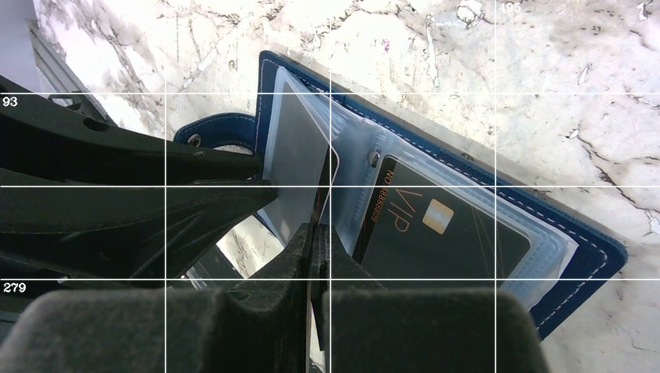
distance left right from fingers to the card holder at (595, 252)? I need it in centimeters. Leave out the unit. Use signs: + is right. 7.8
